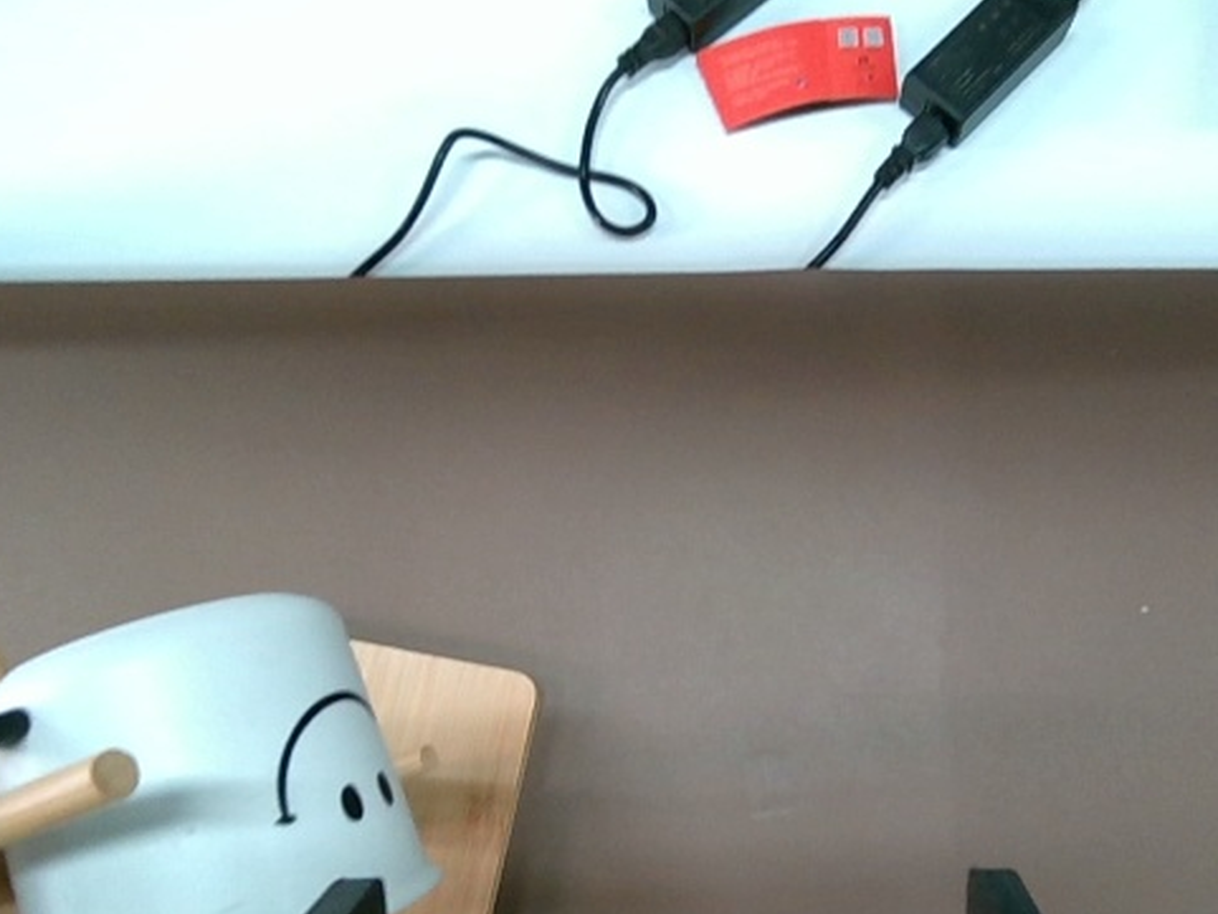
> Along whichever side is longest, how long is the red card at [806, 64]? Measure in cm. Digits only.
11
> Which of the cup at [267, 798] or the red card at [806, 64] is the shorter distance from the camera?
cup
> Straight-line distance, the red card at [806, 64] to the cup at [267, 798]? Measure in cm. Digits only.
52
